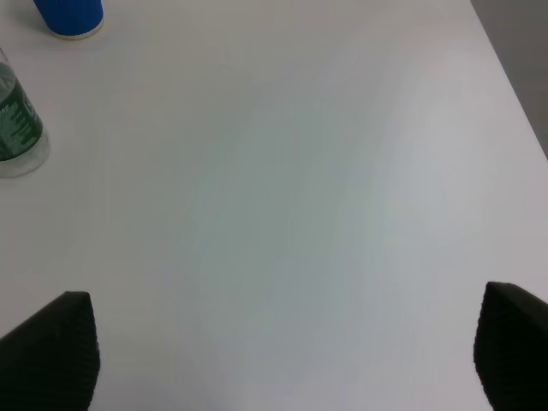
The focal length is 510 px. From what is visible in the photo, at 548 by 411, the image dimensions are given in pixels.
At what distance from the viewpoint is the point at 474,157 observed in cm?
43.0

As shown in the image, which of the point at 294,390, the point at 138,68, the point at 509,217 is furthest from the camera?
the point at 138,68

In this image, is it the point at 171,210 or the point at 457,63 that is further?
the point at 457,63

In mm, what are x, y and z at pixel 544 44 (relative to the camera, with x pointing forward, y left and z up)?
(660, -345, 208)

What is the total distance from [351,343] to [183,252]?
0.135 m

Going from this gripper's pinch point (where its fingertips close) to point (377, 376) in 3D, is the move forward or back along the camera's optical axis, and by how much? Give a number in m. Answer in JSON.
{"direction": "forward", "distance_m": 0.203}

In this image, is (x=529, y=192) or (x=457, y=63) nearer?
(x=529, y=192)

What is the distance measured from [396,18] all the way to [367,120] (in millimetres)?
154

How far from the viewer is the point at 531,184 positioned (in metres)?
0.412

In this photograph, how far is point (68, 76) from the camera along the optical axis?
1.587 feet

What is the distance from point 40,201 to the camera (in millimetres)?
402

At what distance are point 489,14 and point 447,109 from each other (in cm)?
28.6

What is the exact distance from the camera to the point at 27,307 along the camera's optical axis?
35.0cm

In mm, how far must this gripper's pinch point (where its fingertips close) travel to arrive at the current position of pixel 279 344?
222

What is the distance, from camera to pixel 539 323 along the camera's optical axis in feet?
0.325

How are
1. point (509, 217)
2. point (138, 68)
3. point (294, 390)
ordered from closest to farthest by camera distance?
point (294, 390) → point (509, 217) → point (138, 68)

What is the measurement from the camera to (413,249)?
0.377m

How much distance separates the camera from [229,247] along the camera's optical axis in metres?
0.378

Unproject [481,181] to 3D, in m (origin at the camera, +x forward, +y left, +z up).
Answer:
(0.415, -0.167, 0.022)

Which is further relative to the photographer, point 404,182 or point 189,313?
point 404,182

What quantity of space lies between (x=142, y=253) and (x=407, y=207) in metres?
0.203

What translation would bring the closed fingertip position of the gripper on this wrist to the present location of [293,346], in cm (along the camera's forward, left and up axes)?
(21.4, -0.9, -5.8)

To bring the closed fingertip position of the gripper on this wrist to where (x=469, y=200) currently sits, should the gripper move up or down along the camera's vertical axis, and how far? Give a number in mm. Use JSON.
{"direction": "up", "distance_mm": 37}

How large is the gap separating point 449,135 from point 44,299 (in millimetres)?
342

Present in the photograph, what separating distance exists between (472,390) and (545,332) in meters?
0.248

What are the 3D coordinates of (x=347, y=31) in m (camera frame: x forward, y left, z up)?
(0.529, -0.077, 0.181)

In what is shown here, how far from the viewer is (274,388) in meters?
0.318
